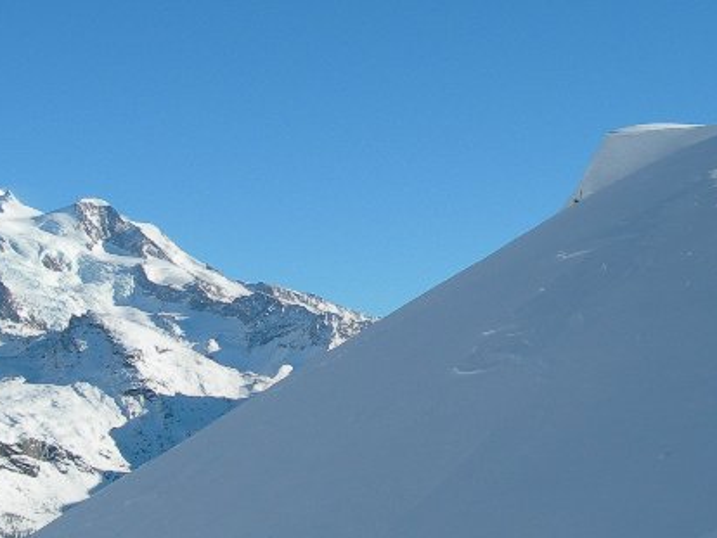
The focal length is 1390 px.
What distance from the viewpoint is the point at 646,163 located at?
24.8m

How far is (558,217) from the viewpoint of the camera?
24.1 metres

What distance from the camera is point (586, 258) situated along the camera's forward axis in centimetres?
1939

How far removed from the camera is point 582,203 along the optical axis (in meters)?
24.1
